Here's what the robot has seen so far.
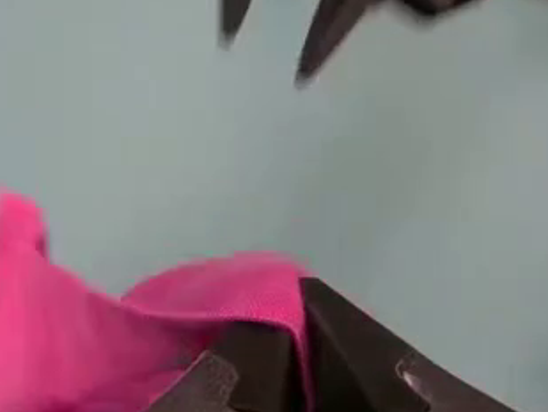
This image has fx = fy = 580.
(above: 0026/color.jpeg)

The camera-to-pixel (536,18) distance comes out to 0.67m.
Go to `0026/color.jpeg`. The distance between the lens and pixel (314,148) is 0.53m.
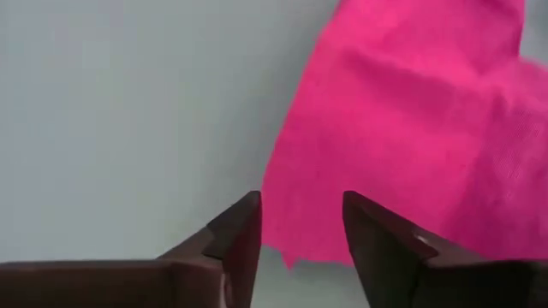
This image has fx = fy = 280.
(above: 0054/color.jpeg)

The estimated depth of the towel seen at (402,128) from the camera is 0.15m.
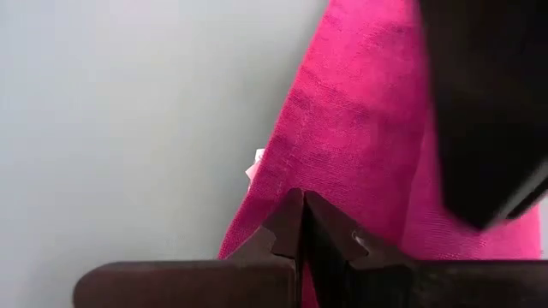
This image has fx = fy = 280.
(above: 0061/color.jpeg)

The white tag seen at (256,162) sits 0.12m from the camera.
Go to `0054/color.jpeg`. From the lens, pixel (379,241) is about 0.07m away.
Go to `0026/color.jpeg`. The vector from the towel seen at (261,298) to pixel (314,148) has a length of 0.45m.
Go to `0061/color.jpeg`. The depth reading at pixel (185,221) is 0.11m.
